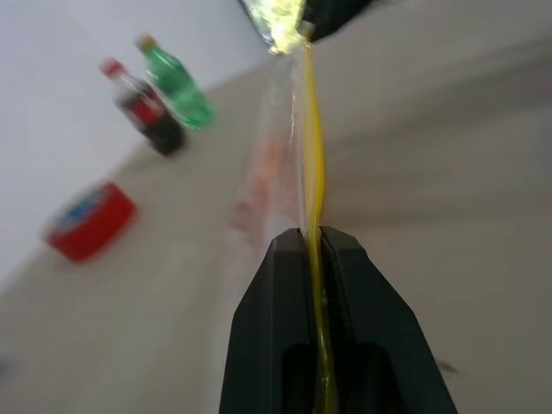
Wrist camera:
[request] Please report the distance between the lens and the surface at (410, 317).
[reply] About 6.3 cm.
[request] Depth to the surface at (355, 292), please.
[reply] About 6.6 cm.
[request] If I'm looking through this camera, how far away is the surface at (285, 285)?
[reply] About 6.8 cm.
